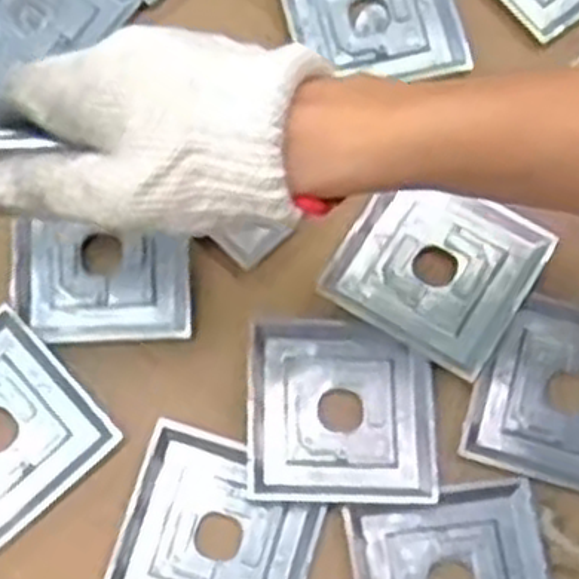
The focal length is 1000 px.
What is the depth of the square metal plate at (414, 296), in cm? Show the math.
Edges: (356, 218), (516, 314)
True size ~ 9.3 cm
Size in pixels = sqrt((516 - 356)**2 + (314 - 218)**2) = 187 px
Distance = focal length * true size / size in pixels = 1000 * 9.3 / 187 = 49.7 cm
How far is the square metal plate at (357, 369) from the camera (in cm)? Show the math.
Edges: (246, 411), (434, 411)
True size ~ 9.2 cm
Size in pixels = 434 - 246 = 188 px
Distance = focal length * true size / size in pixels = 1000 * 9.2 / 188 = 48.9 cm
